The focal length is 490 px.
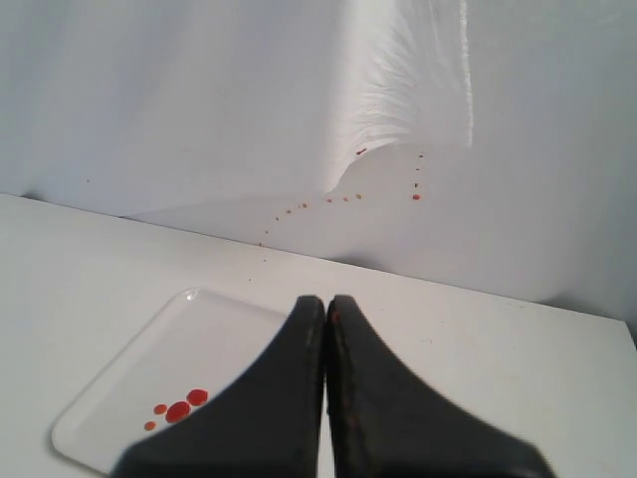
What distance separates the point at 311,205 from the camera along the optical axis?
0.747 m

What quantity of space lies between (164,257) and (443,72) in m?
0.488

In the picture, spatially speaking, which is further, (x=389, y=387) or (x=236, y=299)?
(x=236, y=299)

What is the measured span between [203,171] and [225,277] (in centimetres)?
16.4

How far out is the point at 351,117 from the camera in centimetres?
58.7

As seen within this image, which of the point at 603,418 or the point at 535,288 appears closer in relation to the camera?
the point at 603,418

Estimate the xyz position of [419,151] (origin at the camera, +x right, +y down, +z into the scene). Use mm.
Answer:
(137, -91, 662)

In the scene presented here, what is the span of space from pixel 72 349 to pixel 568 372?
0.614 m

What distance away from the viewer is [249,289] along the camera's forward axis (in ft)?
2.352

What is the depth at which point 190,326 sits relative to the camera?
64.1cm

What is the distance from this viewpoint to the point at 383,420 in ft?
0.210

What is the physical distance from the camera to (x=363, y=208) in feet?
2.394

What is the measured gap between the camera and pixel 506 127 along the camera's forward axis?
61.6cm

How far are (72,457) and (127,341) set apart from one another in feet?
0.518

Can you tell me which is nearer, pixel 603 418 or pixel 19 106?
pixel 603 418

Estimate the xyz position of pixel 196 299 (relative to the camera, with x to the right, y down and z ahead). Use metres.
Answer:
(-0.170, 0.112, 0.687)

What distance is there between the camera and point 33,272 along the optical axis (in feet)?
2.326
